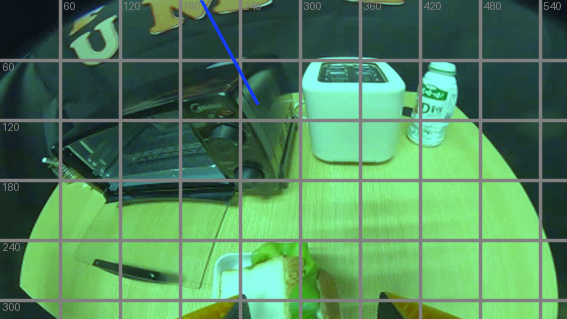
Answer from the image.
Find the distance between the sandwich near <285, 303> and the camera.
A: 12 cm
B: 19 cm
A

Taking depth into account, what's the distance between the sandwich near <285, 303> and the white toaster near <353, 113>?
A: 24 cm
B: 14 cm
A

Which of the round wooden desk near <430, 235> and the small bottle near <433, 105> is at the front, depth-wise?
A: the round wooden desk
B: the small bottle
A

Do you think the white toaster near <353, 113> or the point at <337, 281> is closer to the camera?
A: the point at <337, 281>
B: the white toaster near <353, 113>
A

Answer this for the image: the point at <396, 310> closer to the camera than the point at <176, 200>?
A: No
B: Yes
B

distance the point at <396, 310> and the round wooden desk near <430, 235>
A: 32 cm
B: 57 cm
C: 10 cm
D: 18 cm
D

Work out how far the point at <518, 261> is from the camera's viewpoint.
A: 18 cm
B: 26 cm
A

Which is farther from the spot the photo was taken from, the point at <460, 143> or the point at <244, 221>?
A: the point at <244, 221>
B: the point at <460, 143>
B

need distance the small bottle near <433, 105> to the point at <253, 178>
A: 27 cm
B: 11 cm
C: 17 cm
A

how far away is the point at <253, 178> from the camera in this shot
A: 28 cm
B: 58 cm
A

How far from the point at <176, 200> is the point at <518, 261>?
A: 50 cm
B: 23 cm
A

